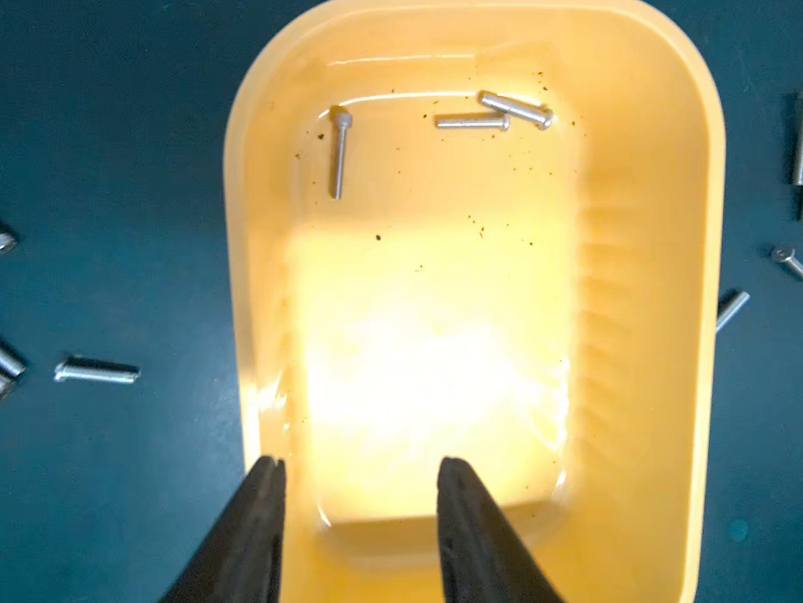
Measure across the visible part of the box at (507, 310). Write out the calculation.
True size: about 16.8 cm
Endpoints: (233, 310), (715, 310)
Size in the image = 715 - 233 = 482 px
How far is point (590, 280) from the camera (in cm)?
20.0
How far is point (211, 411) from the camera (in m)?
0.202
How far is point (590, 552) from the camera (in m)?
0.199
